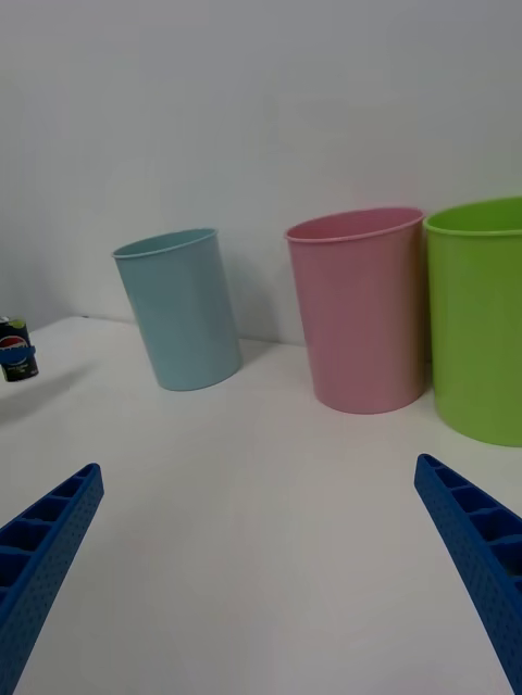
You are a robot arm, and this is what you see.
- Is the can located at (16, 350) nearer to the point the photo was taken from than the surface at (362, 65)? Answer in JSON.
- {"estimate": false}
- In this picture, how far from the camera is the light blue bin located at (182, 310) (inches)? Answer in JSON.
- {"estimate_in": 23.4}
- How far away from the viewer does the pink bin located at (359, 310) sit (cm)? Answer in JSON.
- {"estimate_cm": 44.7}
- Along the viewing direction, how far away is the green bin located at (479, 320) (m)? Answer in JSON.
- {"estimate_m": 0.372}
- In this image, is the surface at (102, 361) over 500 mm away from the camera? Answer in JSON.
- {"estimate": true}
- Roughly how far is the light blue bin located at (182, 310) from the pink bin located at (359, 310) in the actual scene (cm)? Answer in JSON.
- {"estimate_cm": 25.7}
